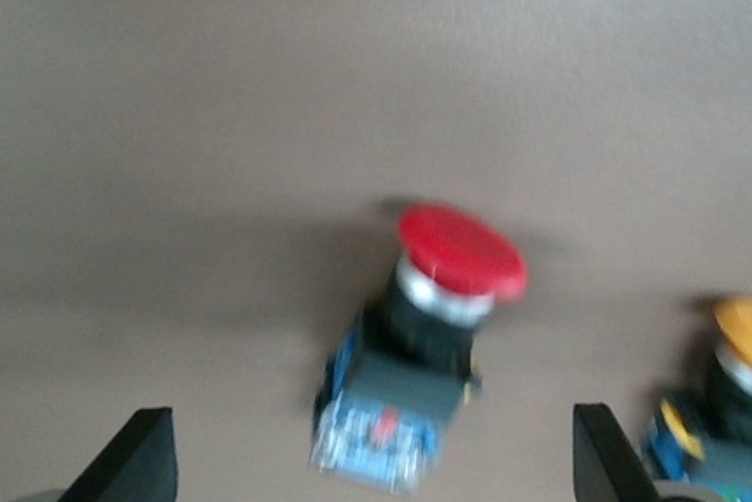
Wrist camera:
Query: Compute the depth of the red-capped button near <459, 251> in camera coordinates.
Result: Estimated at 18.1 cm.
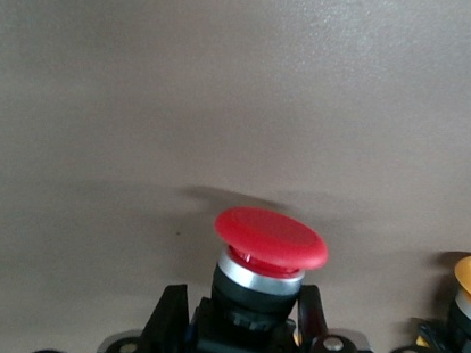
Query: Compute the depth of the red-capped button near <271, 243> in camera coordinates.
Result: Estimated at 14.2 cm.
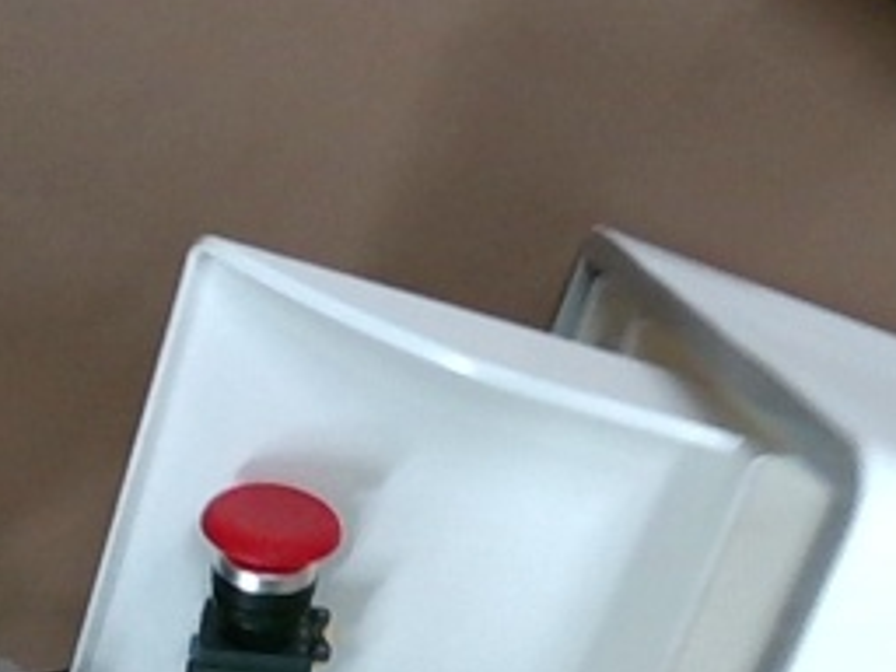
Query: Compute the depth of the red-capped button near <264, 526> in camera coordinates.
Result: Estimated at 37.7 cm.
